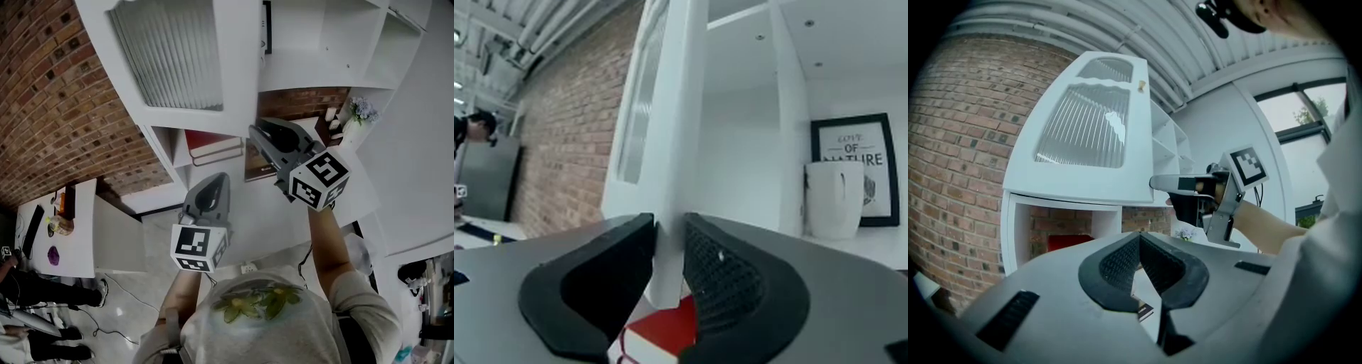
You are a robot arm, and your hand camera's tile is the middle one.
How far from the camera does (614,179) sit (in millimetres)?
347

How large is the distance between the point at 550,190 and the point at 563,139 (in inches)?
13.89

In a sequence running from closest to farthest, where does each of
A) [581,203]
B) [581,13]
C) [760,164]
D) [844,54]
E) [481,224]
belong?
1. [844,54]
2. [760,164]
3. [581,203]
4. [581,13]
5. [481,224]

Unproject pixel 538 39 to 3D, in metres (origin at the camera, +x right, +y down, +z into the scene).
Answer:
(-1.455, -1.338, 1.560)

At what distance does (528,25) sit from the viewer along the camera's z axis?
1335 millimetres

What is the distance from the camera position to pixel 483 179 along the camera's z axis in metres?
1.621

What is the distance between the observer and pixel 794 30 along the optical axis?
0.261 meters

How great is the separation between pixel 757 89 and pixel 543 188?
1514 mm

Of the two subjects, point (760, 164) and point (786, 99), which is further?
point (760, 164)

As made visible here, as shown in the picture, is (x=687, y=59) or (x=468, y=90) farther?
(x=468, y=90)

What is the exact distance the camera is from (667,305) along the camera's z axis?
0.434ft

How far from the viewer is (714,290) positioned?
9.7 centimetres

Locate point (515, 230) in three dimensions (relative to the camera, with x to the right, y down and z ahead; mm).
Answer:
(-1310, 483, 1553)

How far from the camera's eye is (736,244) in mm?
91

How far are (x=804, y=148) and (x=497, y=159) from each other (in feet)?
7.801

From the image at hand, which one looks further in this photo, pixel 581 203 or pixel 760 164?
pixel 581 203

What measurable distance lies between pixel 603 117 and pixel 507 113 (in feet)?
7.605

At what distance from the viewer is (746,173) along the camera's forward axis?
0.489 meters

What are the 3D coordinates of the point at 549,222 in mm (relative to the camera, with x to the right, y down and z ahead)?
(-812, 294, 1269)

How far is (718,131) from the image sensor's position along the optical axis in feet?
1.750

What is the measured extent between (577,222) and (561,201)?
0.778 ft

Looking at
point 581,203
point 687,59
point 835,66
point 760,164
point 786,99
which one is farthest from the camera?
point 581,203

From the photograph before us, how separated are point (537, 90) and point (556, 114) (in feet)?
3.453
